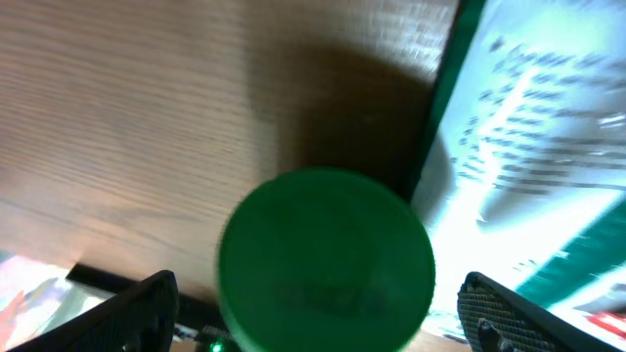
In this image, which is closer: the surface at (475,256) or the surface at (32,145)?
surface at (475,256)

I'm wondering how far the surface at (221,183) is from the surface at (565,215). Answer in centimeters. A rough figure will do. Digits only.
13

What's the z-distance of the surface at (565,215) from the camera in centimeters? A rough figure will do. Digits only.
9

